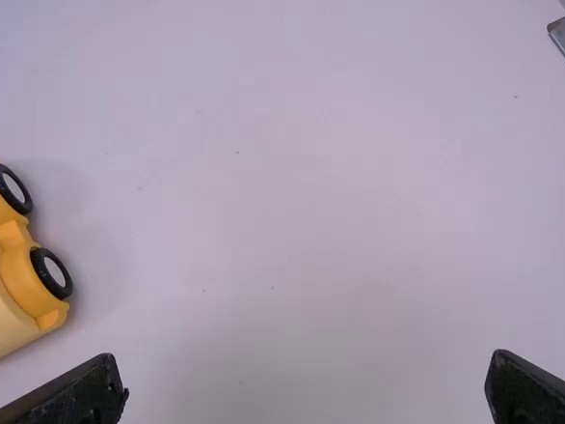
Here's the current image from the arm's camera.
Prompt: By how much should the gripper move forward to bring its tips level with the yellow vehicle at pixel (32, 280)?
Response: Something like 64 millimetres.

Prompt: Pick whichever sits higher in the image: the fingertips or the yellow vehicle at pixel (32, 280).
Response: The yellow vehicle at pixel (32, 280) is higher in the image.

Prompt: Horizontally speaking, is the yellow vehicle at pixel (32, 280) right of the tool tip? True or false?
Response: false

